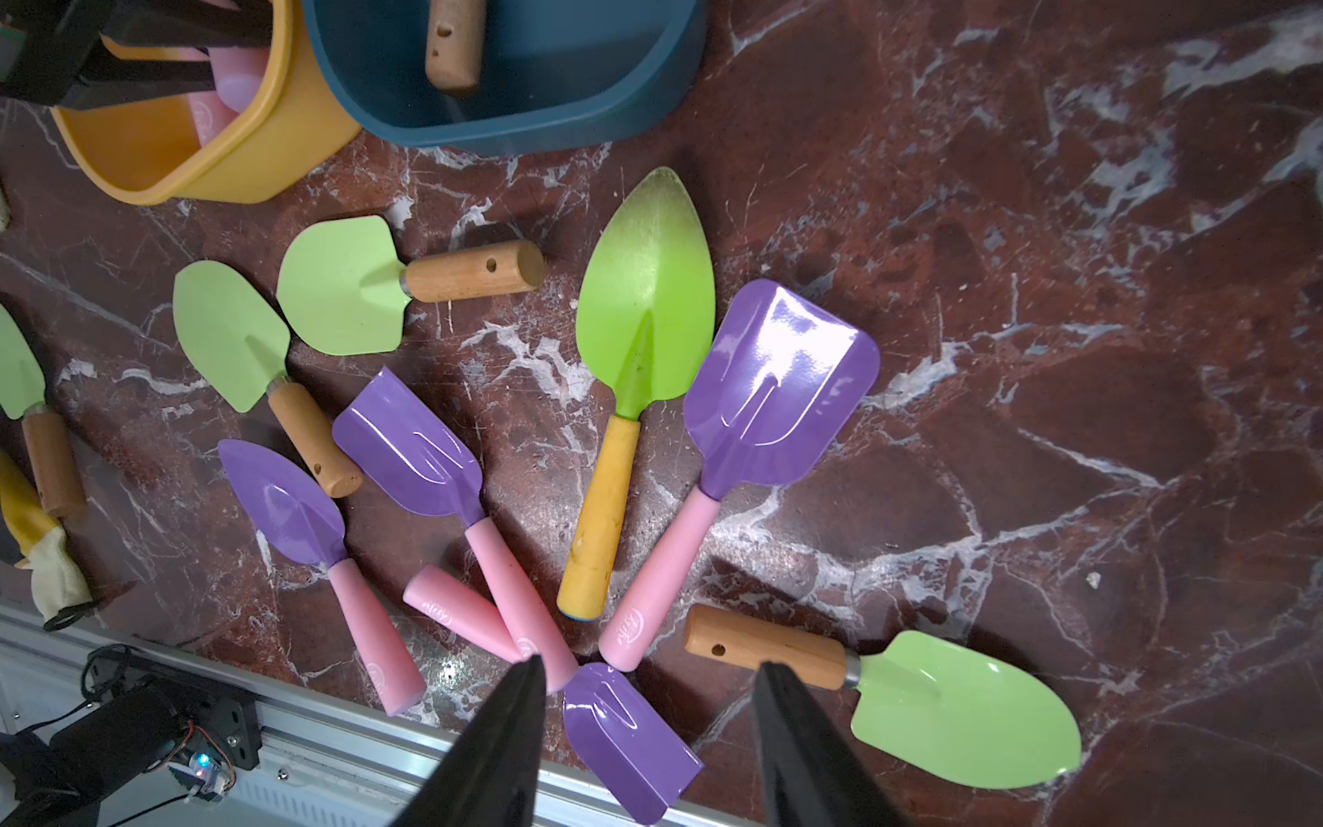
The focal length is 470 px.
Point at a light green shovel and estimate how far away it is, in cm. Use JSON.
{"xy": [953, 710], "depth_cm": 23.4}
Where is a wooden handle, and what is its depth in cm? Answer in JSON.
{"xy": [723, 635], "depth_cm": 23.0}
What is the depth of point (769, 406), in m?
0.223
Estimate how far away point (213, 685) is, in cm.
40.3
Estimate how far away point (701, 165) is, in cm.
22.1
